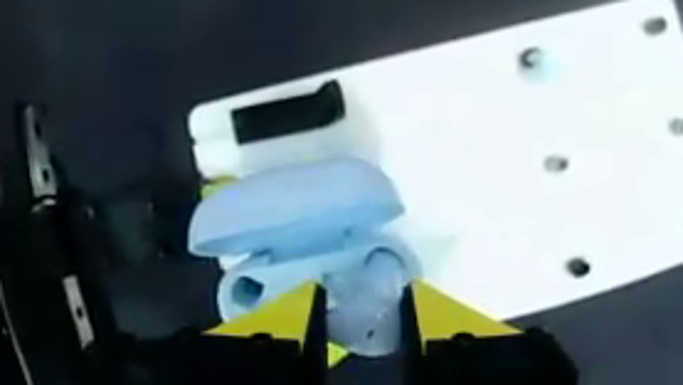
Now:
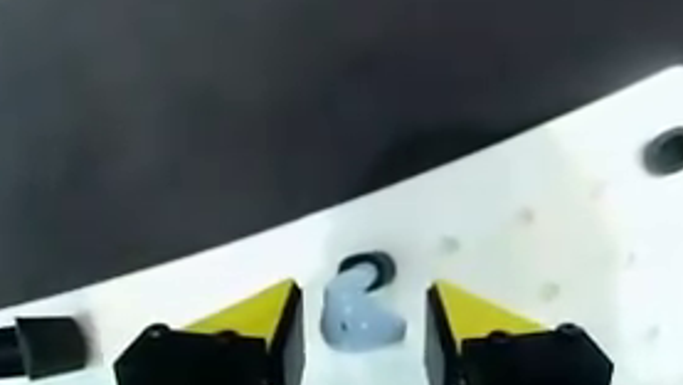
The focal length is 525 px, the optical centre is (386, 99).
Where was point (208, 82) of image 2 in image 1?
out of view
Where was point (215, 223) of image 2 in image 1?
[447, 33]
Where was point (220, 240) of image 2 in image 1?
[450, 43]
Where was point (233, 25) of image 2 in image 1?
out of view
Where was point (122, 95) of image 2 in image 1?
out of view
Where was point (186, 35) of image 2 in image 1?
out of view
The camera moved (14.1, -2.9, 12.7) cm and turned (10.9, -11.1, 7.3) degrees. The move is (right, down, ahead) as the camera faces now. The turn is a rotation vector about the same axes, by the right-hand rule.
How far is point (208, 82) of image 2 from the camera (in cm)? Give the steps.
Same point in image 1: out of view, so can't triangulate
Depth ≈ 16.9 cm
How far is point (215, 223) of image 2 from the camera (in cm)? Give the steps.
Same point in image 1: (447, 33)
Lens distortion: too large to triangulate
Depth ≈ 15.4 cm
